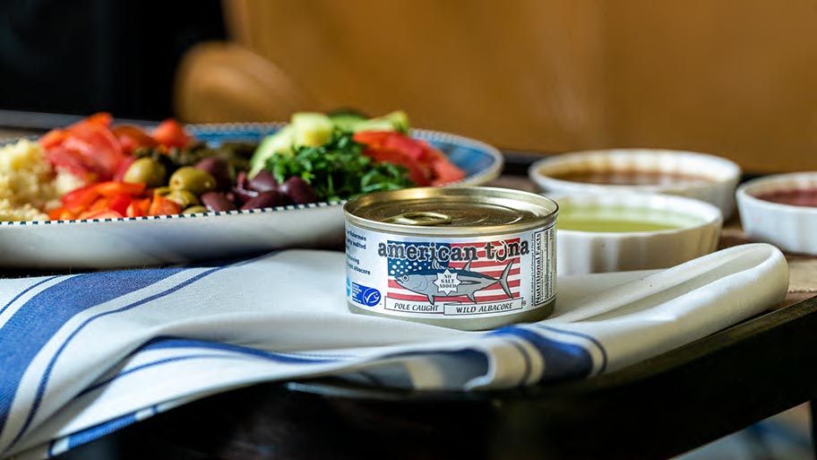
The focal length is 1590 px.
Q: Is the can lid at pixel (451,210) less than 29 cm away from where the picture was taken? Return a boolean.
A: false
